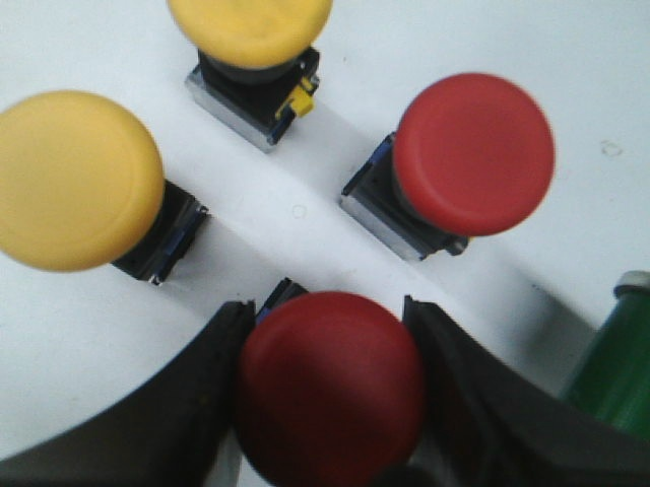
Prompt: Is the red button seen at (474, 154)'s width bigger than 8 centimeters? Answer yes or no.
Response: No

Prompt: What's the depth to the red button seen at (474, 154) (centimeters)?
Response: 11.7 centimeters

